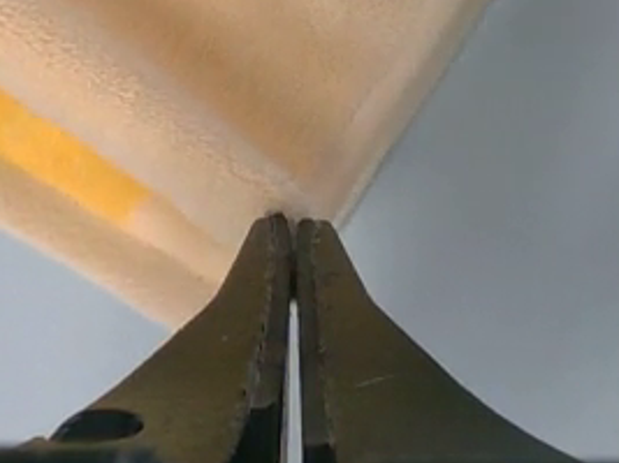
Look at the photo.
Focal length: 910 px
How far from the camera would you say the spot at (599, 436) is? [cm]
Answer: 19.5
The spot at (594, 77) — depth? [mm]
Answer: 182
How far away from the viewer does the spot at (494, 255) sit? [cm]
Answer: 19.3
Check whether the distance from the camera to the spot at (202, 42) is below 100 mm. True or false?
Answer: False
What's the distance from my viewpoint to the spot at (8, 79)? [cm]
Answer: 19.0
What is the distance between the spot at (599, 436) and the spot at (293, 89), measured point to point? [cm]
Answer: 10.0
